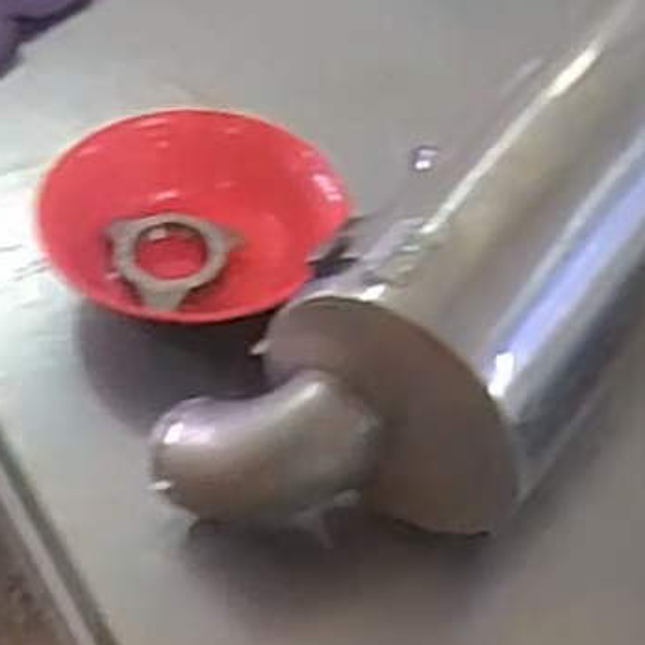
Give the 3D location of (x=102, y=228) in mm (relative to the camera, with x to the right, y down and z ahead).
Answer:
(-127, -54, 749)

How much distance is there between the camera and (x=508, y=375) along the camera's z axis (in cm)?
60.5

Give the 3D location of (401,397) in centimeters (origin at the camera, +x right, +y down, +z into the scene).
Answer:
(3.5, 3.3, 58.7)

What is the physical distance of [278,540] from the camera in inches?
25.95

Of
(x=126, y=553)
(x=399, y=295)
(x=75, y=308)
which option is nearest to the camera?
(x=399, y=295)

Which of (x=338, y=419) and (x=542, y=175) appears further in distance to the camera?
(x=542, y=175)

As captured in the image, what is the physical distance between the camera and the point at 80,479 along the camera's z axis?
0.660 metres

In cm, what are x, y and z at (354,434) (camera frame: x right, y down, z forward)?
(1.4, 5.0, 59.7)

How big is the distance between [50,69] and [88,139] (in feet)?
0.432

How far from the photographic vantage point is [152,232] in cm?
76.8

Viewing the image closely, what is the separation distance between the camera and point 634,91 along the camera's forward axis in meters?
0.726

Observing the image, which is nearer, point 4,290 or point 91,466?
point 91,466

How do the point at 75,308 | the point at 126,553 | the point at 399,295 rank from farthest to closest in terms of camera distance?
the point at 75,308, the point at 126,553, the point at 399,295

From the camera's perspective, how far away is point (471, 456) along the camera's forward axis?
59.3cm

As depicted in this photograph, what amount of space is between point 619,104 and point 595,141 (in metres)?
0.034

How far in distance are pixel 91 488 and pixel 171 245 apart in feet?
0.559

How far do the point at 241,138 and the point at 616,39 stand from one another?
0.224m

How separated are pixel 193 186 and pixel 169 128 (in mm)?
41

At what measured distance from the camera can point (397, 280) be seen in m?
0.579

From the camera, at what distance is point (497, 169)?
0.656 metres

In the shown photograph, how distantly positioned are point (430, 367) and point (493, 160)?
0.136m

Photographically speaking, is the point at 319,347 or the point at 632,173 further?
the point at 632,173

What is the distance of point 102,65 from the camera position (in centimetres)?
86.7
